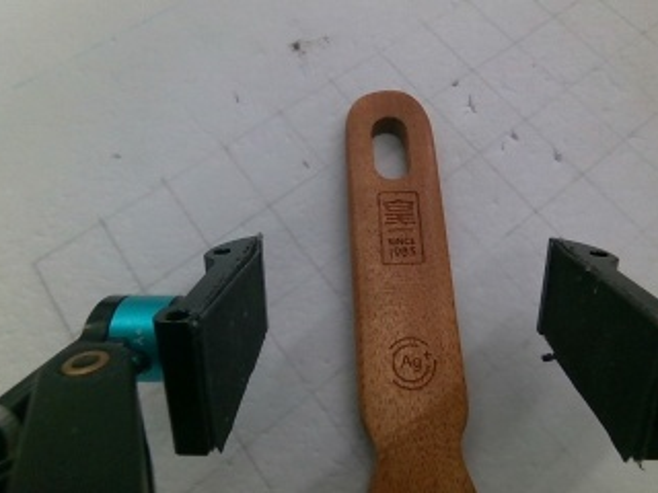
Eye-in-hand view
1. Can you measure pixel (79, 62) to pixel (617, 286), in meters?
0.162 meters
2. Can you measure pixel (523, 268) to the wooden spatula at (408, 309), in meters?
0.036 meters
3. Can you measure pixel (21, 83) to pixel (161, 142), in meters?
0.051 meters
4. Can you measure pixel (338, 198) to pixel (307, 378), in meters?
0.050 meters
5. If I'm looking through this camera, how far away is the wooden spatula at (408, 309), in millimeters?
108 millimeters
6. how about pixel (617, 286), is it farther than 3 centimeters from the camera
Yes
